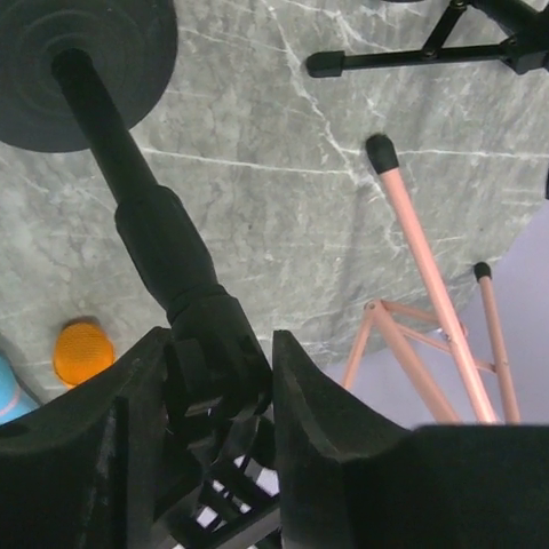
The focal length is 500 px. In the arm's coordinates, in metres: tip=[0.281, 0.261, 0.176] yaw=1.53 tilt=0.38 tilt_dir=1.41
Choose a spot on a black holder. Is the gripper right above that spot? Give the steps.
Black holder: at (222, 360)
Where the gripper would land: (222, 334)
Offset right in the image ≈ -0.004 m
Offset up in the image ≈ 0.008 m (measured parallel to the ground, though from here the point appears below the landing spot)
Image right, in the arm's axes = (cos(yaw), sin(yaw)) = (cos(1.53), sin(1.53)) = (0.041, 0.999)
Image up, in the arm's axes = (-sin(yaw), cos(yaw)) = (-0.999, 0.041)
Move = offset right × image right + offset up × image up = -0.004 × (0.041, 0.999) + 0.008 × (-0.999, 0.041) = (-0.008, -0.004) m
Target = tip + move = (0.281, 0.261) + (-0.008, -0.004) = (0.273, 0.257) m
Distance to move = √((-0.008)² + (-0.004)²) = 0.009 m
Lined up (within 0.02 m)? 0.009 < 0.02, so yes
